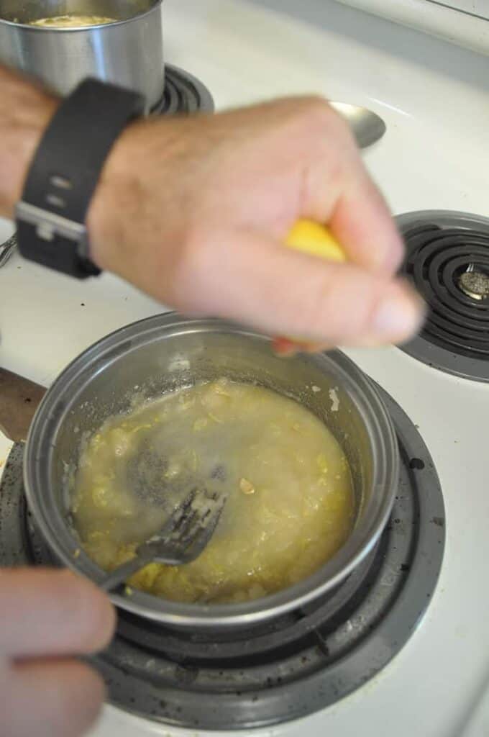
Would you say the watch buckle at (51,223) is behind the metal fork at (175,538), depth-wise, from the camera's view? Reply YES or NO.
NO
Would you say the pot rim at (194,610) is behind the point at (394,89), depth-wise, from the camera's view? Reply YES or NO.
NO
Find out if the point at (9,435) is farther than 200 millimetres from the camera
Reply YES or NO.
YES
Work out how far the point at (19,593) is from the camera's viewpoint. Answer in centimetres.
40 centimetres
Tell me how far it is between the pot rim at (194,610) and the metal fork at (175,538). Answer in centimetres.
7 centimetres
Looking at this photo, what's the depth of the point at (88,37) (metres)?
0.61 metres
